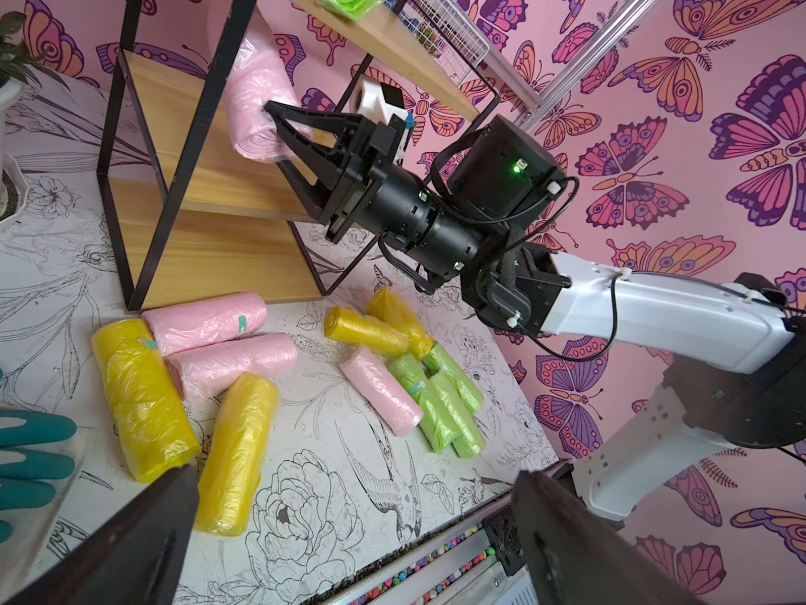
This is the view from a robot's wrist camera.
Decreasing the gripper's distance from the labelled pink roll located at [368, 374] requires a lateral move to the right.
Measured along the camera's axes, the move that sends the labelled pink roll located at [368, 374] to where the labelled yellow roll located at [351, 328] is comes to 2.6 cm to the left, 6.0 cm up and 3.4 cm forward.
